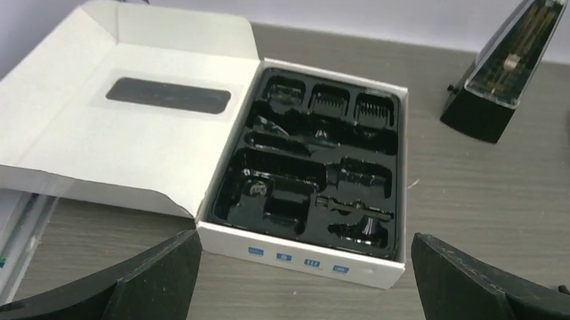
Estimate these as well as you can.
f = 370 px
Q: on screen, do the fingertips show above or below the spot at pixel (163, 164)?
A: Below.
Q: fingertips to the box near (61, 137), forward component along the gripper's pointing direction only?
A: 22.3 cm.
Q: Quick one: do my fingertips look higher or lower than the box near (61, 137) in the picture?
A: Lower.
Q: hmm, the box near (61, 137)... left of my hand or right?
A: Left.
